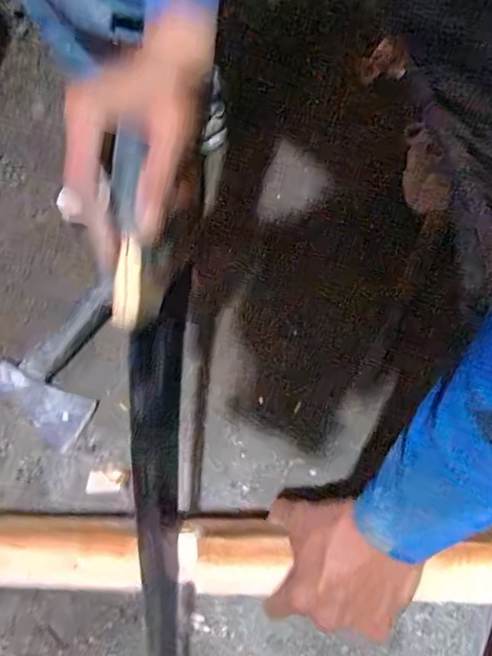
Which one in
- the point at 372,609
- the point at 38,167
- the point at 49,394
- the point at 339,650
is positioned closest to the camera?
the point at 372,609

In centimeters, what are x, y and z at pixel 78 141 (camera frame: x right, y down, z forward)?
(-9.8, -11.0, 26.7)

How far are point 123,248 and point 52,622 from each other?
38.5cm

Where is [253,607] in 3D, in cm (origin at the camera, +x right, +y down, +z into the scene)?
(0.8, 27.3, 44.4)

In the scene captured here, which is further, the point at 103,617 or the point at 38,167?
the point at 38,167

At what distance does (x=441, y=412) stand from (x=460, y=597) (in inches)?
7.40

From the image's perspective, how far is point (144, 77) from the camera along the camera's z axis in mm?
278

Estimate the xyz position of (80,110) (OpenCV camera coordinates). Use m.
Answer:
(-0.096, -0.127, 0.265)

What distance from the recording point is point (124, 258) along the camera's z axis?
0.293 m

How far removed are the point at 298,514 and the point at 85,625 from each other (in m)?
0.252

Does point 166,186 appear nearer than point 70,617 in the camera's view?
Yes

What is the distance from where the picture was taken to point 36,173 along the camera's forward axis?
0.642 m

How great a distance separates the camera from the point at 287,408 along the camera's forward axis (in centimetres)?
51.5

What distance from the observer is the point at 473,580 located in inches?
13.77

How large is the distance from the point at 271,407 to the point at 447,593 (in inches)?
9.39

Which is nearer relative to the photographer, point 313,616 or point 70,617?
point 313,616

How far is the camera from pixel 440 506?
270mm

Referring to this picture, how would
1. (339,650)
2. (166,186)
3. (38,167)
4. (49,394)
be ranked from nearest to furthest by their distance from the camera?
1. (166,186)
2. (339,650)
3. (49,394)
4. (38,167)

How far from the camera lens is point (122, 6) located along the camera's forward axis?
18.59 inches

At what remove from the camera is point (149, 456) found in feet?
1.127

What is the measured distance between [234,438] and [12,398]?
9.95 inches

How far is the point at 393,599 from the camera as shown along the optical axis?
328 mm

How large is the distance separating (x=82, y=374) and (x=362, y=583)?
1.197ft
